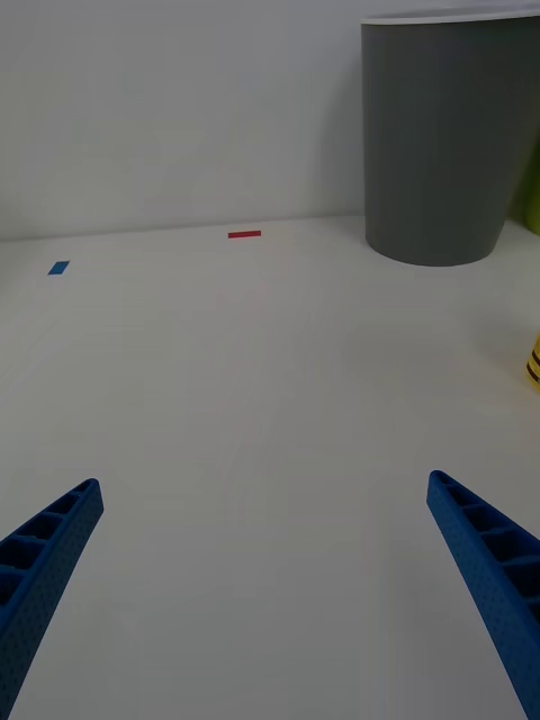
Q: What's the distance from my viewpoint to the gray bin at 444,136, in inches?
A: around 16.4 in
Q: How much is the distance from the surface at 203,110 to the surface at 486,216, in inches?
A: around 14.5 in
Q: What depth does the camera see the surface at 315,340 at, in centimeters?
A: around 40.8 cm
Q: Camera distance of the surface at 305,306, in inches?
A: around 18.0 in
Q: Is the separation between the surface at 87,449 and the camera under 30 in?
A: yes
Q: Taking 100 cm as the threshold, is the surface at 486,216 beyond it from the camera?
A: no
